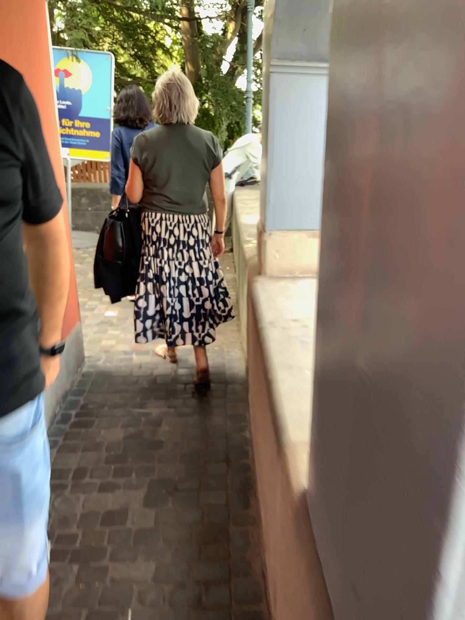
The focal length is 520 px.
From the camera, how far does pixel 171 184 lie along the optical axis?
264cm

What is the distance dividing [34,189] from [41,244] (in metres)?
0.13

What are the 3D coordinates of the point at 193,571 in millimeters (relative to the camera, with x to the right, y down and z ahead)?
(-126, 893, 1725)

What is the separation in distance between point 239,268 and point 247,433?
138 centimetres

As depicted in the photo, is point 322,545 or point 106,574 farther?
point 106,574

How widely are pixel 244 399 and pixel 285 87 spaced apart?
1575mm

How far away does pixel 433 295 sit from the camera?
40 cm

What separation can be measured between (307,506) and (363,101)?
0.75 meters

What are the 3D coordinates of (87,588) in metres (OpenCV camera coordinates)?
(-0.46, 0.92, 1.67)

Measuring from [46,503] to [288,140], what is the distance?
1.83 meters

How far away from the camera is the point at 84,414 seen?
8.67ft

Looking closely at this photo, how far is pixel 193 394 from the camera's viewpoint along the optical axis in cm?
283

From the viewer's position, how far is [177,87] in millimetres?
2539

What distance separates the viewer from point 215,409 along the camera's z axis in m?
2.70

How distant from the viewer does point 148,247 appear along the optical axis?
2.78 m

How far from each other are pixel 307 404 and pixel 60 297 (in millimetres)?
638

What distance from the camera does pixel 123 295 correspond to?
9.59ft

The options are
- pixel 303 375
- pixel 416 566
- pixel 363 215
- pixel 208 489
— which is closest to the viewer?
pixel 416 566

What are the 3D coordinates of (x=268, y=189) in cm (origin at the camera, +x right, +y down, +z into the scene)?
(18, -54, 246)

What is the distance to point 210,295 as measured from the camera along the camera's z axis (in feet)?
9.27

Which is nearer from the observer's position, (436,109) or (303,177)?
(436,109)

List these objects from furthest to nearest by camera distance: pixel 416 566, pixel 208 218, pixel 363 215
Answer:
pixel 208 218 > pixel 363 215 > pixel 416 566

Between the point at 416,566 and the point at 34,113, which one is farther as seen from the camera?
the point at 34,113
